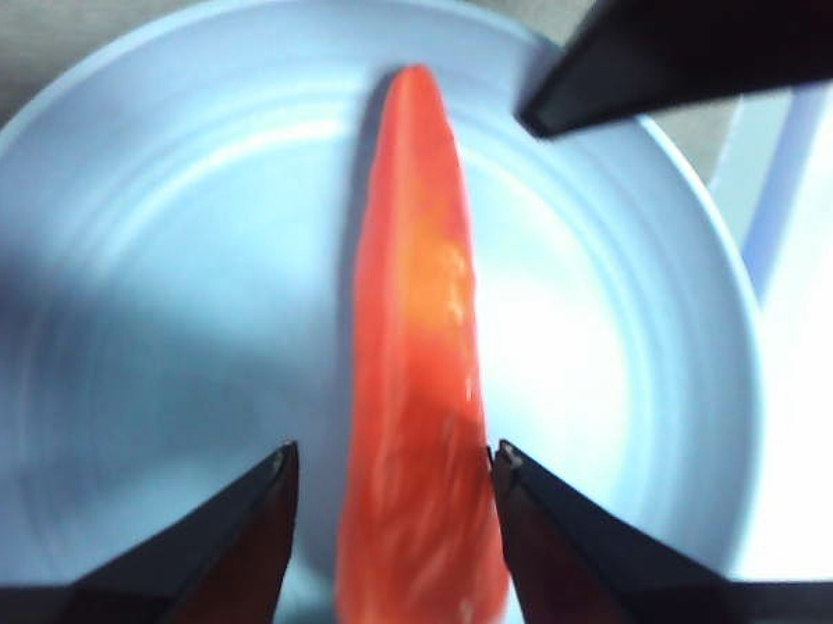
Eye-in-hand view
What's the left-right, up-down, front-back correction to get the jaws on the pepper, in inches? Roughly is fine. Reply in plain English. 0 inches right, 1 inch down and 0 inches back to get there.
